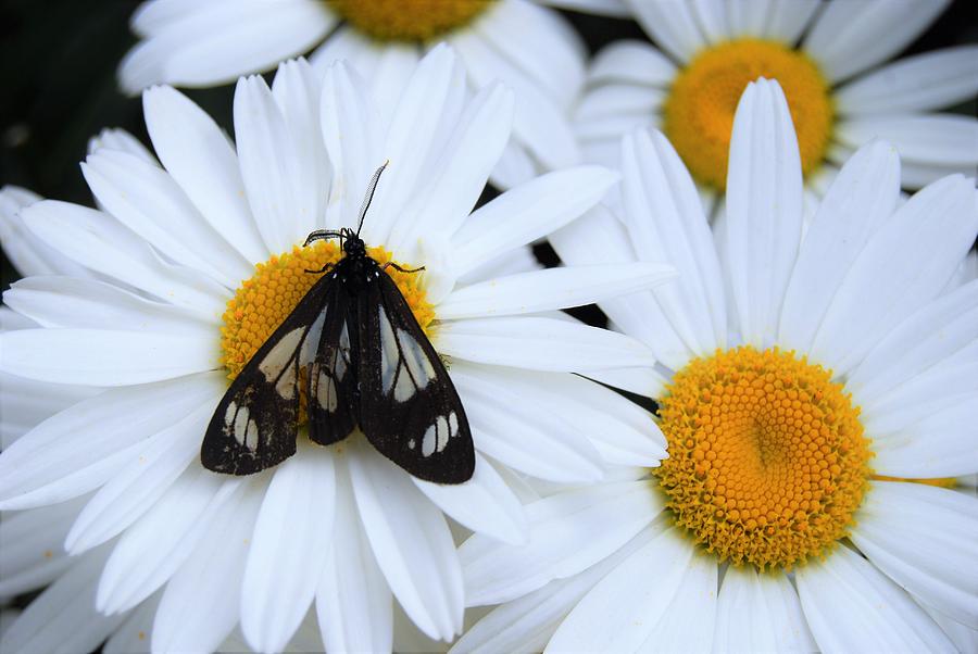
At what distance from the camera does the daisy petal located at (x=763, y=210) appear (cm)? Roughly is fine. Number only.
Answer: 20
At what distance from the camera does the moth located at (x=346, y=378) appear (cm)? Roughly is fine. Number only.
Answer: 17
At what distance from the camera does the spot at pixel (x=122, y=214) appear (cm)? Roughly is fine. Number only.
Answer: 18
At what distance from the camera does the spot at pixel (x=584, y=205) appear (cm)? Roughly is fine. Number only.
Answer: 19
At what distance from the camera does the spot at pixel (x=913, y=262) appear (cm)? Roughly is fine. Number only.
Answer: 19
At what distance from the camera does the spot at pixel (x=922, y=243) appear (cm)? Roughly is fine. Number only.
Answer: 19
